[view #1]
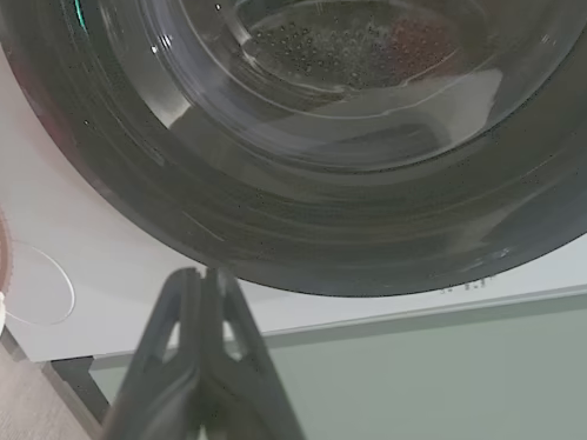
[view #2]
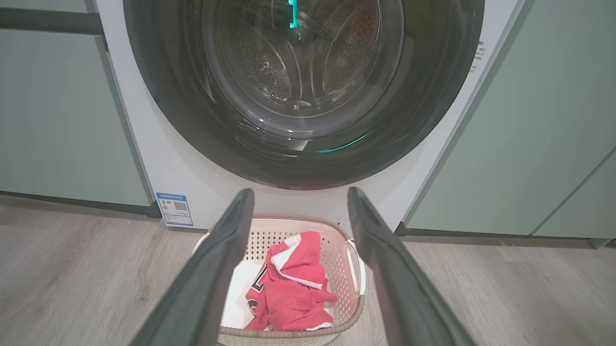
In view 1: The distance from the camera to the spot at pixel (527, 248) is 0.455 m.
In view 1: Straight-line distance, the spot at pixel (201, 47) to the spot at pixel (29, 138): 0.174 m.
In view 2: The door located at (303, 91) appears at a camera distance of 0.447 m.
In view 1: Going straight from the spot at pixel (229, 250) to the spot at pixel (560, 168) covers 0.254 m.
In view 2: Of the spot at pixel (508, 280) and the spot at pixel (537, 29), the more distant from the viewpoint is the spot at pixel (508, 280).
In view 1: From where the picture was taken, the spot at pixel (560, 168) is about 0.438 m away.
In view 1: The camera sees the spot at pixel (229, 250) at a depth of 0.482 m.
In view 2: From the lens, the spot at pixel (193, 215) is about 0.601 m away.
